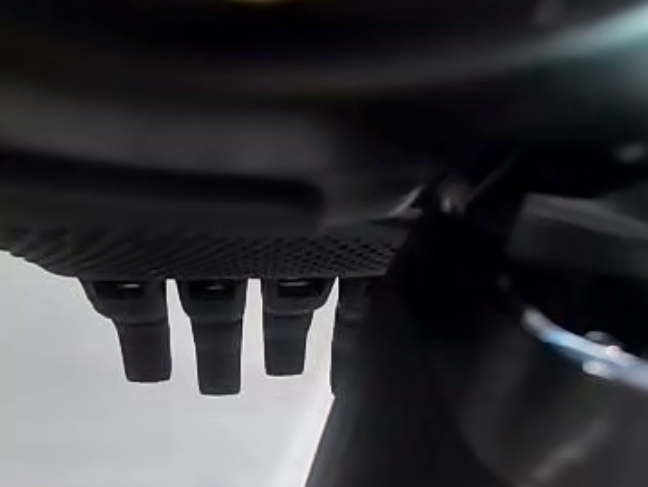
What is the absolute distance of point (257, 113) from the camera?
5.3 cm

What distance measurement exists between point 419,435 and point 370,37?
0.132 ft

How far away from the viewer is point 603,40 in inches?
2.04

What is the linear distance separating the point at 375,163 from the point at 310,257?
0.086ft

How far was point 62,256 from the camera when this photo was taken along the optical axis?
7.4 centimetres

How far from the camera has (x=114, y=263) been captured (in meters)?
0.078

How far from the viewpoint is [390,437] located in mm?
62

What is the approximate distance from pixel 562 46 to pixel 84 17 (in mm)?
40

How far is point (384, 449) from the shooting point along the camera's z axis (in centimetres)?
6.2

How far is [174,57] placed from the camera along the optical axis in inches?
1.95

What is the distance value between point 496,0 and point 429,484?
0.154ft

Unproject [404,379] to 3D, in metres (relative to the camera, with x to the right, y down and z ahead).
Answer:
(0.009, 0.015, 0.061)

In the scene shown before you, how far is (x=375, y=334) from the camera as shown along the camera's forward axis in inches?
2.60

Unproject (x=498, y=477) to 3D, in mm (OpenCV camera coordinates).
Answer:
(18, 24, 55)

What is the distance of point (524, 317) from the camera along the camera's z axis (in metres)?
0.055

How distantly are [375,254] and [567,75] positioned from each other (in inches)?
1.36

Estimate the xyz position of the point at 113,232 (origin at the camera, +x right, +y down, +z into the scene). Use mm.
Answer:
(-26, -1, 65)
